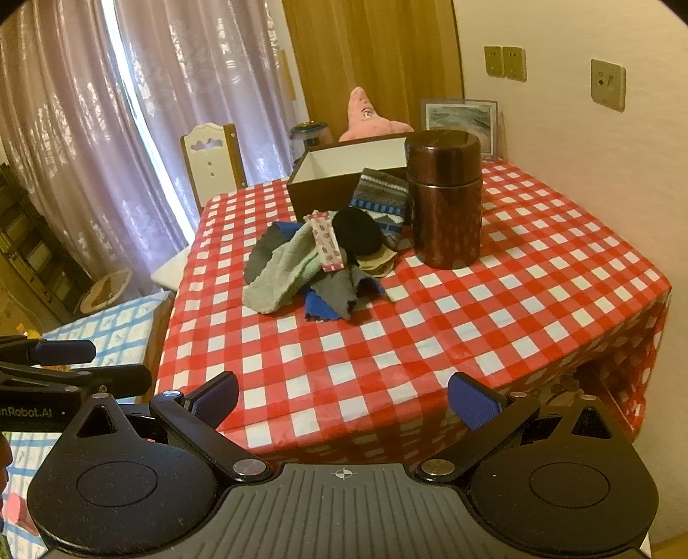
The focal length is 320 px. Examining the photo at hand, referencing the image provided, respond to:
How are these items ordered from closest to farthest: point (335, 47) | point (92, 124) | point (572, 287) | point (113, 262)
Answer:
point (572, 287), point (335, 47), point (92, 124), point (113, 262)

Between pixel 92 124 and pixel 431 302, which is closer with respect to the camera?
pixel 431 302

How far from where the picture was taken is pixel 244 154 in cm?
162.4

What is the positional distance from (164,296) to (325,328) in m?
0.947

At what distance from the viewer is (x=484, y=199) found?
2.044 feet

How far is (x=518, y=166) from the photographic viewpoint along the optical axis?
2.408 feet

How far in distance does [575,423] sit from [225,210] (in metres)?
0.885

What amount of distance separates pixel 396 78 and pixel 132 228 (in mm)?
1762

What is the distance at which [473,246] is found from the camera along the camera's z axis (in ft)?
1.516

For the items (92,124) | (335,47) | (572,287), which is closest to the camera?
(572,287)

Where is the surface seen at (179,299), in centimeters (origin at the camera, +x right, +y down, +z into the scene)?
(-30.2, 0.3, 54.1)

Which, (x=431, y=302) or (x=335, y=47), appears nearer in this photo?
(x=431, y=302)

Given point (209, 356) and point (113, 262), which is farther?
point (113, 262)

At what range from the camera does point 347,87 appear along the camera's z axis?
0.783 m

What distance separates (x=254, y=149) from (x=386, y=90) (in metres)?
1.041

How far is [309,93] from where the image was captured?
0.774 meters

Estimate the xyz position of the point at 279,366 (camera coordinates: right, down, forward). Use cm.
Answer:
(-8.1, 8.7, 39.8)

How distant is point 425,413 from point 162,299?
3.549ft

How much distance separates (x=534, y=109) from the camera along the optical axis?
576mm

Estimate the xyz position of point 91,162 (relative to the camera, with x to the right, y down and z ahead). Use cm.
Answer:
(-149.1, -79.9, 133.8)

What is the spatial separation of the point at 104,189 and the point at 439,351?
2.038 m

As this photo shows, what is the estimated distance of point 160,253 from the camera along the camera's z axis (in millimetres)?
1853

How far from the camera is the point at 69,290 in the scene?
165.9 centimetres
